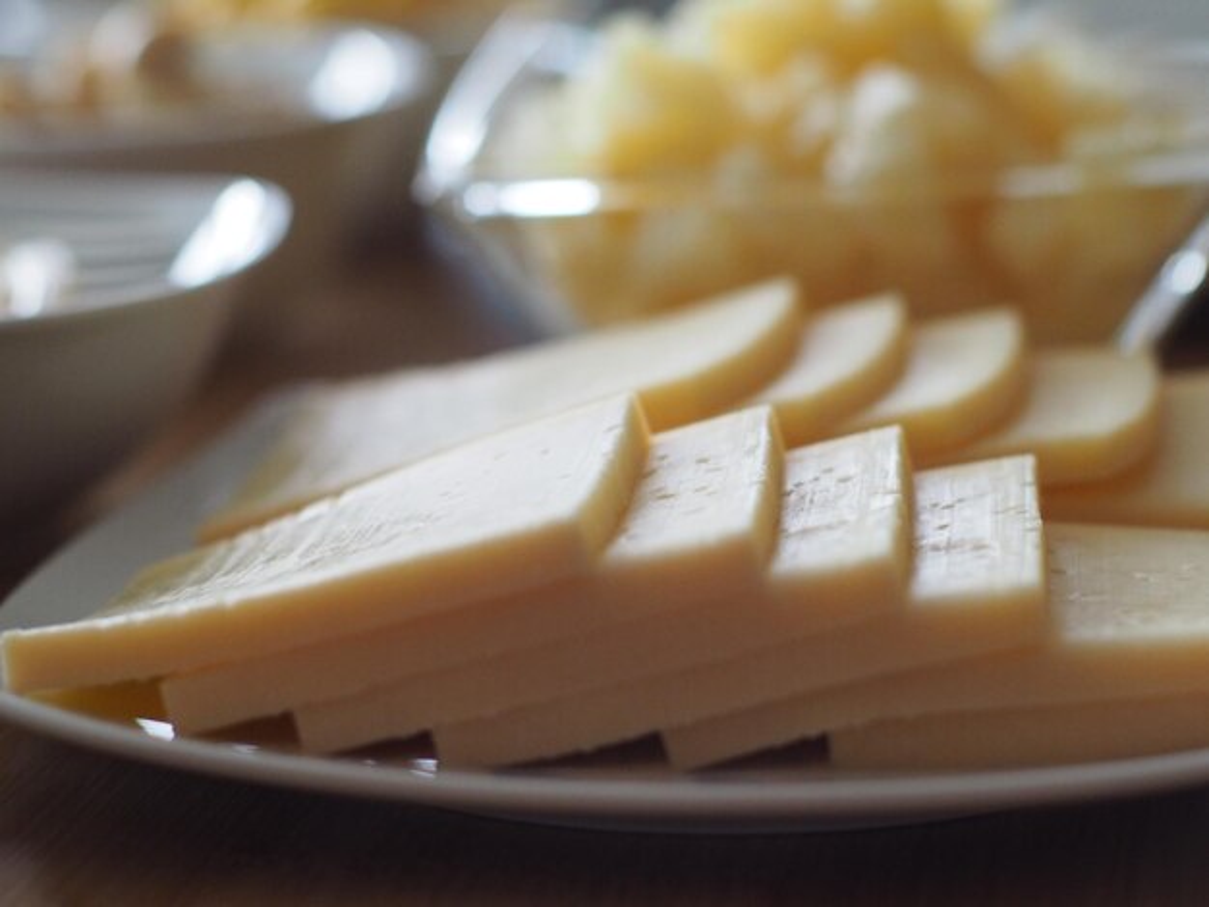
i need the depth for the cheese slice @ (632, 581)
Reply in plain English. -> I'd estimate 346 mm.
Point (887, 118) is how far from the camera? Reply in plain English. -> Maybe 492 mm.
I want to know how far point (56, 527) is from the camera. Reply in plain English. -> Around 491 mm.
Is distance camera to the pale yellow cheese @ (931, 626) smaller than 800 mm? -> yes
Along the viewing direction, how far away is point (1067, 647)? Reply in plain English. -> Approximately 347 mm.
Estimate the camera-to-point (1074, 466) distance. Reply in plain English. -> Depth: 410 mm.
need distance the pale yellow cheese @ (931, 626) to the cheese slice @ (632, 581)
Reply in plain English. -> Straight line: 37 mm.
